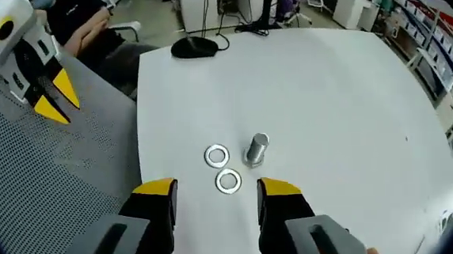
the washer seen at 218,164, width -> 3.5 centimeters
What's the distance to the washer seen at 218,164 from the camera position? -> 22.7 centimeters
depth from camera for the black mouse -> 37.0 centimeters
